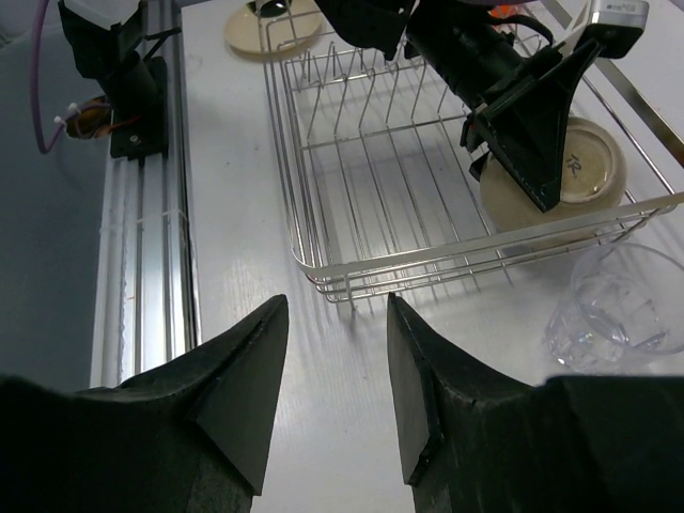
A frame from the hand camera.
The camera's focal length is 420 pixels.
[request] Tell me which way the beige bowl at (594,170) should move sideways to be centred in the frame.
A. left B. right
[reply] A
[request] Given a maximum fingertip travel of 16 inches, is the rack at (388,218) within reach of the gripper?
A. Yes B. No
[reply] A
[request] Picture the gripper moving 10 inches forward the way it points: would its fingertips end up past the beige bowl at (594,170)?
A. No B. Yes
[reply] B
